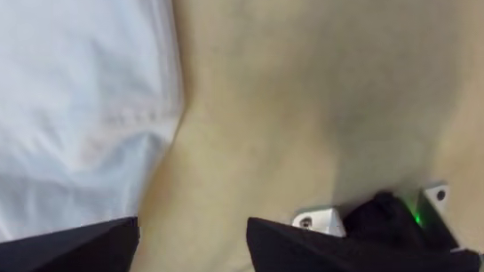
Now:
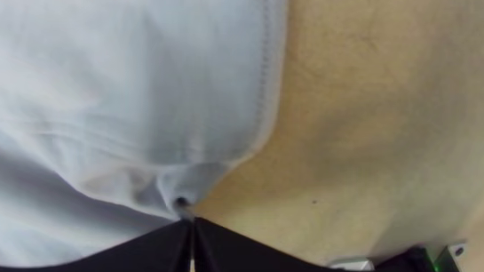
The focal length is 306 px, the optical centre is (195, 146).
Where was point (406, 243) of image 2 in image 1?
[370, 188]
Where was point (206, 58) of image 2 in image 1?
[132, 52]
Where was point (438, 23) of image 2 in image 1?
out of view
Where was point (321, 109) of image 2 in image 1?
[225, 72]
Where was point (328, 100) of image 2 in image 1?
[229, 64]
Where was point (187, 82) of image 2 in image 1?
[125, 71]
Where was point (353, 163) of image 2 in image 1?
[272, 111]
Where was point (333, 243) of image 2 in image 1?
[288, 191]
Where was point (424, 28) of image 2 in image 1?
out of view
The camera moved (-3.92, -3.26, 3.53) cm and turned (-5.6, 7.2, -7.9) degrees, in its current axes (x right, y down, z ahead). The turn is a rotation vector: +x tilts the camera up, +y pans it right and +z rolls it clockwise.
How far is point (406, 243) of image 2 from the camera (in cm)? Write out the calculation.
Match in image 1: (370, 188)
Lens distortion: too large to triangulate
Estimated depth ≈ 13.2 cm
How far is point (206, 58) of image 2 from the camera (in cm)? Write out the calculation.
Match in image 1: (132, 52)
Lens distortion: small
With the camera's turn undone = (132, 52) rotated by (5.6, -7.2, 7.9) degrees = (104, 3)
Disparity in x = 104 - 206 = -102 px
Pixels from centre = 104 - 195 = -91 px
Depth = (focal length · move right - pixels from centre · move ahead) / disparity = (306 · (-3.92) - (-91) · 3.53) / (-102) = (-1199.52 - (-321.23)) / (-102) = -878.29 / (-102) = 8.6 cm
